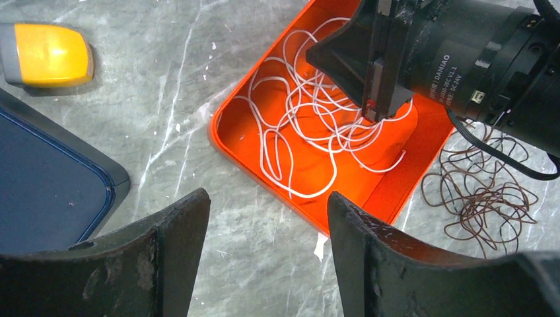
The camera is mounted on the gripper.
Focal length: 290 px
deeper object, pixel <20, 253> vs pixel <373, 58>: Pixel <20, 253>.
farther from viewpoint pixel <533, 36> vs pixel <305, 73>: Pixel <305, 73>.
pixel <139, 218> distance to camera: 10 inches.
